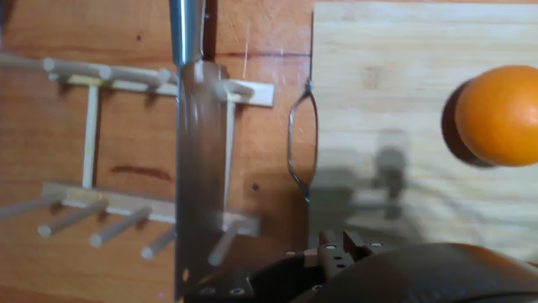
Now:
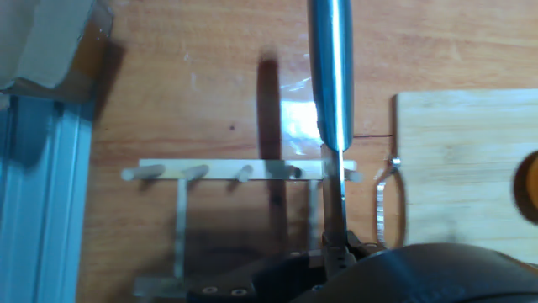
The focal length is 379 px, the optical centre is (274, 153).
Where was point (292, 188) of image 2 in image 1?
hidden
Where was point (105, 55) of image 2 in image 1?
out of view
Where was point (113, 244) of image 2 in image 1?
[27, 152]
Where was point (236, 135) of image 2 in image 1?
[143, 46]
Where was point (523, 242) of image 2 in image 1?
[449, 182]
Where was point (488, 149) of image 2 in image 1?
[417, 74]
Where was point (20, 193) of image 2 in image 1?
out of view
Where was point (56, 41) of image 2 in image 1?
out of view
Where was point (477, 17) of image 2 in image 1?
out of view
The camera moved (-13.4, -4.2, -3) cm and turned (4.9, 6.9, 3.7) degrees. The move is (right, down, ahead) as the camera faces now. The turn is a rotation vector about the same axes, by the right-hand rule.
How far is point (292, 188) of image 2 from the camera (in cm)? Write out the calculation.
In image 1: hidden, so can't triangulate
Depth by eye ≈ 39.3 cm
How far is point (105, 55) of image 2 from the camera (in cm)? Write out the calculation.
In image 1: out of view, so can't triangulate
Depth by eye ≈ 38.6 cm
